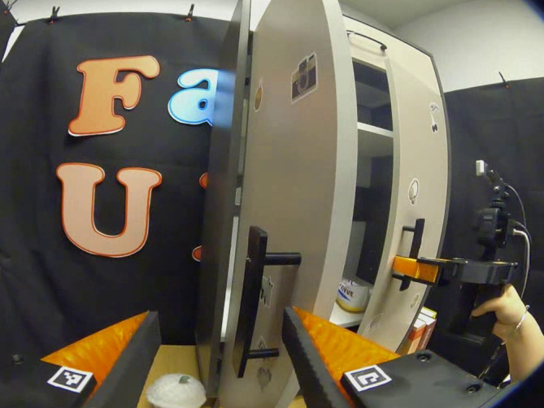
[request] Which is the closer of the two, pixel <103, 348> or pixel <12, 226>?
[reply] Pixel <103, 348>
[request] Length of the straight line joining the white shoe at pixel <353, 296> and pixel <103, 348> in cm? Round it. Spell it out.
[reply] Fifty-seven centimetres
[request] In this picture, how far from the camera is the white shoe at pixel <353, 296> in cm? Round it. Spell it out.
[reply] Fifty-six centimetres
[request] closer to camera: pixel <408, 253> or pixel <84, 36>?
[reply] Pixel <408, 253>
[request] distance pixel <12, 226> and pixel <2, 220>
Measure in cm. Round it. Spell it out.
[reply] Four centimetres
[request] Is pixel <177, 197> more distant from the camera than 32 centimetres? Answer yes or no.
[reply] Yes
[request] does pixel <122, 152> sit further than 30 centimetres away from the lens
Answer yes or no.
[reply] Yes
